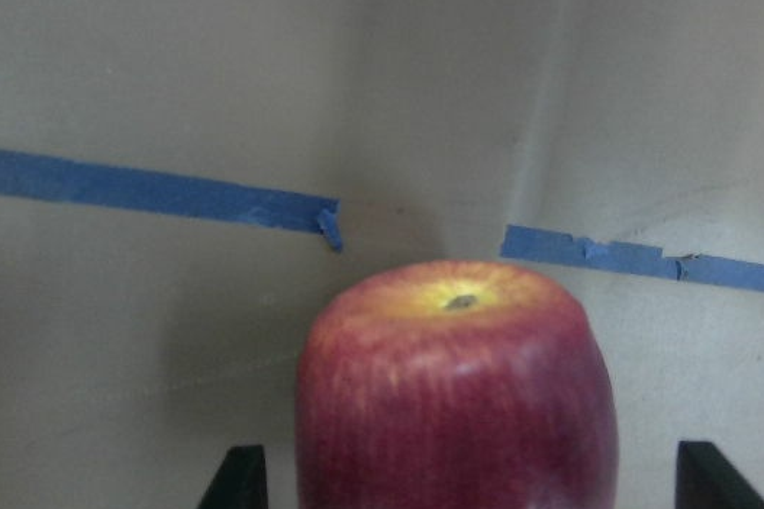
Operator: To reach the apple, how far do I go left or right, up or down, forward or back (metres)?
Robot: left 0.00 metres, then up 0.02 metres, then back 0.03 metres
